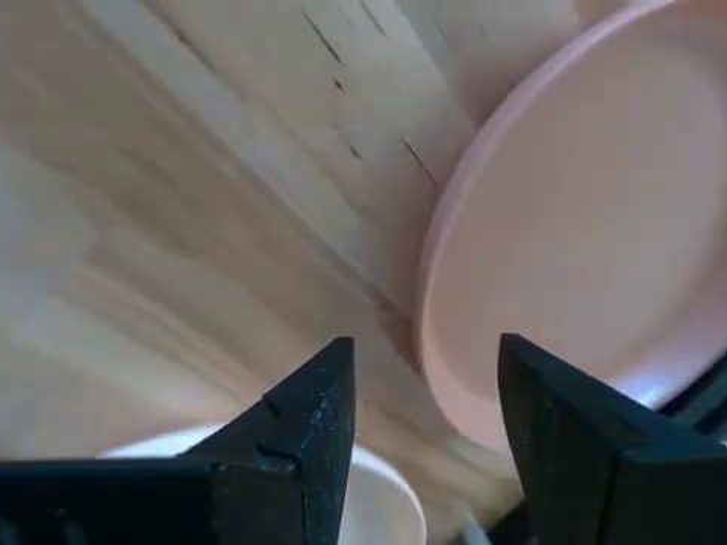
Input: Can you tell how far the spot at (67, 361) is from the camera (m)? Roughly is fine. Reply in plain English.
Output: Relative to the camera, the spot at (67, 361) sits at a depth of 0.14m.
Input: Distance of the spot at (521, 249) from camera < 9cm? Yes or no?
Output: no
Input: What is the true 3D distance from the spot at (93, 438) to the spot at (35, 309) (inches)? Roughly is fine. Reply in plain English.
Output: The distance separating the spot at (93, 438) and the spot at (35, 309) is roughly 2in.
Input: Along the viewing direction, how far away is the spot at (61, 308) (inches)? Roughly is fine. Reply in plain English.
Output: Measured from the camera, the spot at (61, 308) is 5in away.
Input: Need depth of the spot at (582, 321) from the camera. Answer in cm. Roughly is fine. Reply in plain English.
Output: From the lens, the spot at (582, 321) is about 22cm away.
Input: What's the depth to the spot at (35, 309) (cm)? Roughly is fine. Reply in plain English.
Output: In this image, the depth of the spot at (35, 309) is roughly 13cm.
